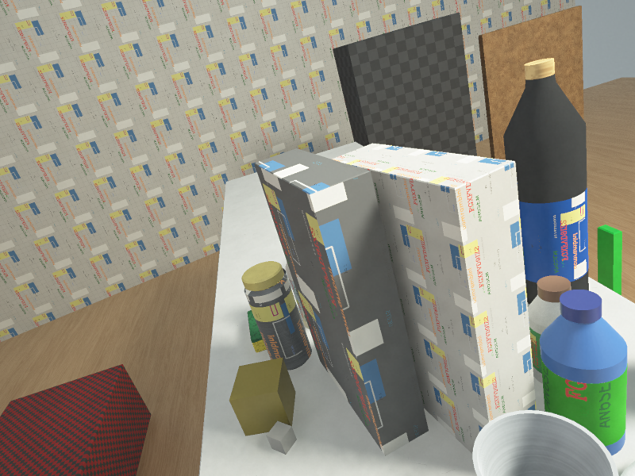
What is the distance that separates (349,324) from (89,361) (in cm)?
263.8

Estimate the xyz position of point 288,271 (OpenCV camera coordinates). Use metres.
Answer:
(-0.043, 0.050, 0.644)

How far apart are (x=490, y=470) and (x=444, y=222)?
200mm

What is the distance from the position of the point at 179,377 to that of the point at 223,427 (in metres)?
1.78

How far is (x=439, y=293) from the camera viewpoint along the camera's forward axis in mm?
354

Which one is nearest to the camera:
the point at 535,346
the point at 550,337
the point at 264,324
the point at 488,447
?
the point at 488,447

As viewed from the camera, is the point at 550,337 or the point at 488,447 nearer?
the point at 488,447

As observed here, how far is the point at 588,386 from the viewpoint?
1.161ft

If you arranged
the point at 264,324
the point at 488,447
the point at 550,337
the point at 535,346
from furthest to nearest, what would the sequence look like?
the point at 264,324
the point at 535,346
the point at 550,337
the point at 488,447

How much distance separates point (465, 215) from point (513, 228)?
5.0 centimetres

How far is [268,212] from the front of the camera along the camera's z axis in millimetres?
1271

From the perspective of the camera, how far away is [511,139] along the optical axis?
51.3 centimetres

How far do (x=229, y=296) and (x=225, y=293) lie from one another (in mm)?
20

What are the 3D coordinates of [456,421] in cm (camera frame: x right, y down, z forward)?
(13.6, 18.1, 42.4)

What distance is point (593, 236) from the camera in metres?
2.31

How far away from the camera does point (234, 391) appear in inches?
19.94

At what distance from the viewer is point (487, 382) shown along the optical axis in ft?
1.15

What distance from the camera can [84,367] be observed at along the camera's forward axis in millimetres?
2486

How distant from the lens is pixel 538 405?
0.45 metres

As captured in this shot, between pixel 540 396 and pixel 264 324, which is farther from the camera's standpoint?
pixel 264 324

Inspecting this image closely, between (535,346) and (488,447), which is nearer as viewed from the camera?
(488,447)

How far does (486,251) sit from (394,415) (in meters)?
0.21

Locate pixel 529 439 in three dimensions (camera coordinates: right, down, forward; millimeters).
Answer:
(169, 160, 343)
